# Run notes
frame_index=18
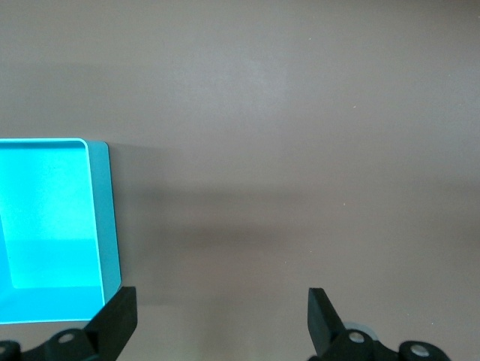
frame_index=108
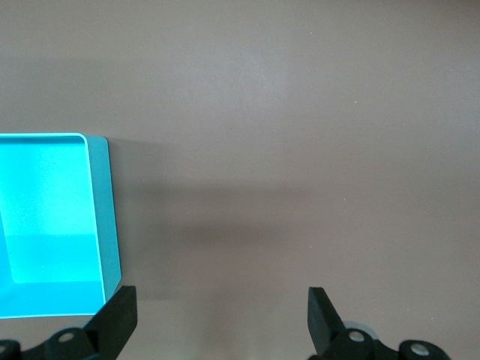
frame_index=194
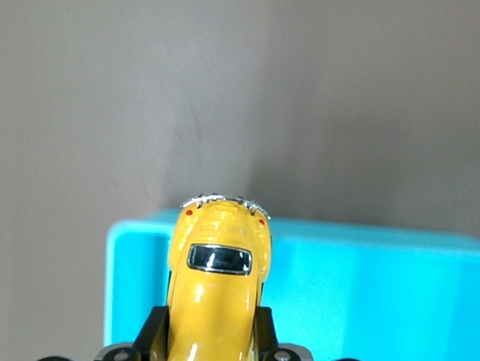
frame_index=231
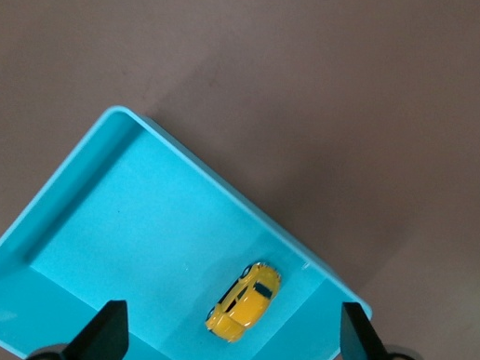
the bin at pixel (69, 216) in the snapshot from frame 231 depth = 40 centimetres
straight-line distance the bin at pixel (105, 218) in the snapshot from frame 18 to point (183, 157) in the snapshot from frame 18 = 18 centimetres
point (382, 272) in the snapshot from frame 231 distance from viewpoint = 46 centimetres
